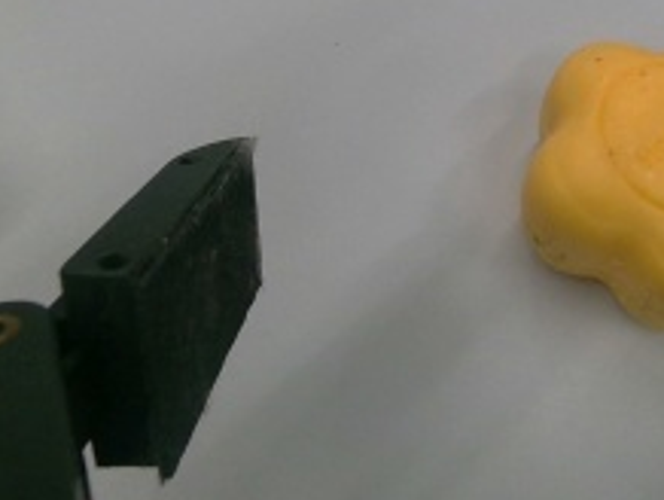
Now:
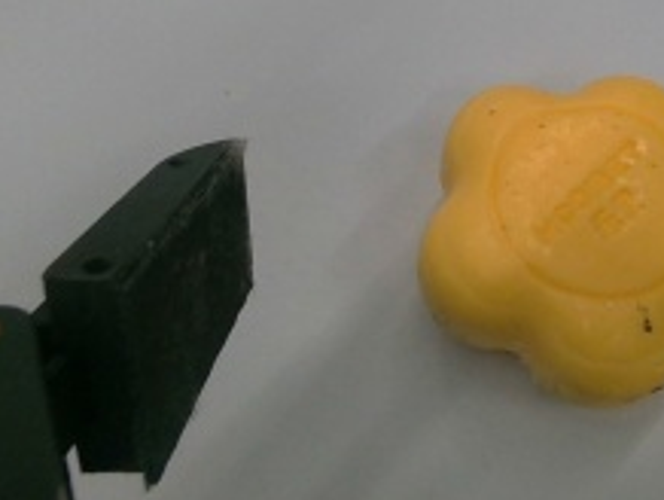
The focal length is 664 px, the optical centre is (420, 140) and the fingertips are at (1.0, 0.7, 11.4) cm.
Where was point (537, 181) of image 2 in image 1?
[640, 118]
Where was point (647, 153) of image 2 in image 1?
out of view
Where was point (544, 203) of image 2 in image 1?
[646, 136]
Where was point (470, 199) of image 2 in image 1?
[579, 130]
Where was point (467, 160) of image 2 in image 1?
[575, 98]
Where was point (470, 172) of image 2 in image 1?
[578, 108]
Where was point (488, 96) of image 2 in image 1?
[592, 48]
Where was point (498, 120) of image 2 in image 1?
[603, 66]
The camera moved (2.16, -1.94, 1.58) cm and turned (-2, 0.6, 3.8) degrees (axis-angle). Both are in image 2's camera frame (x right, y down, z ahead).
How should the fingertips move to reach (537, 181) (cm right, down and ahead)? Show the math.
Match in image 1: (640, 118)
Lens distortion: small
Without the rotation = (640, 118) rotated by (2, -0.6, -3.8) degrees = (630, 81)
Parallax in y = 81 − 181 = -100 px
Pixels from centre = 81 − 140 = -59 px
Depth = (focal length × move down − pixels from centre × move ahead) / parallax = (664 × (-1.94) − (-59) × 1.58) / (-100) = (-1288.16 − (-93.22)) / (-100) = -1194.94 / (-100) = 11.9 cm
Right of the camera = (x − centre x) × depth / focal length = (537 − 420) × 11.9 / 664 = 2.1 cm
Down from the camera = (y − centre y) × depth / focal length = (181 − 140) × 11.9 / 664 = 0.7 cm
Offset = (right, down, depth) − fingertips = (2.1, 0.7, 11.9) − (1.0, 0.7, 11.4) = (1.1, 0.0, 0.5) cm
Is that point where the fingertips would close? maybe
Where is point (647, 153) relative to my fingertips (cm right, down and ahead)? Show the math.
Match in image 1: out of view, so can't triangulate
Estimated depth ≈ 12.1 cm
Right of the camera = (x − centre x) × depth / focal length = (647 − 420) × 12.1 / 664 = 4.1 cm
Down from the camera = (y − centre y) × depth / focal length = (153 − 140) × 12.1 / 664 = 0.2 cm
Offset = (right, down, depth) − fingertips = (4.1, 0.2, 12.1) − (1.0, 0.7, 11.4) = (3.1, -0.5, 0.7) cm
Is that point where the fingertips would close? maybe
